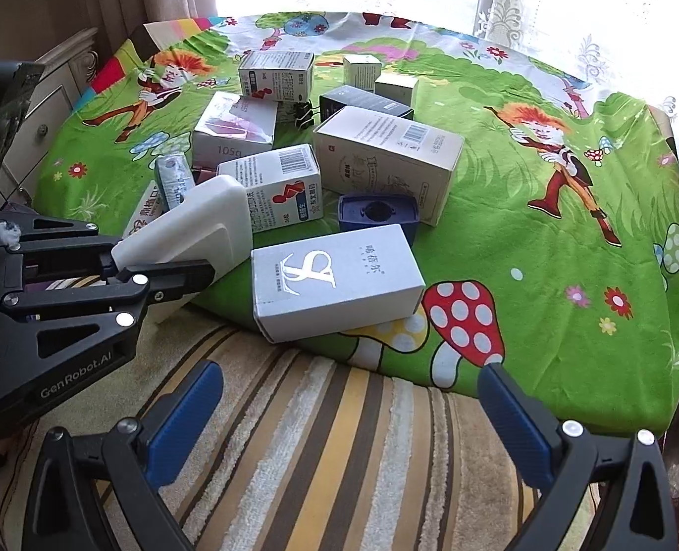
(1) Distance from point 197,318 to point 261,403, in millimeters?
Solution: approx. 84 millimeters
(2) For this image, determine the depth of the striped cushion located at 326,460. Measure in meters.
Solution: approx. 0.106 meters
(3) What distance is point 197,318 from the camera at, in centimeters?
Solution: approx. 18.2 centimeters
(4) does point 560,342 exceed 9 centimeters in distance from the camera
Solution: yes
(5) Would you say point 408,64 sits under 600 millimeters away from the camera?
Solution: yes
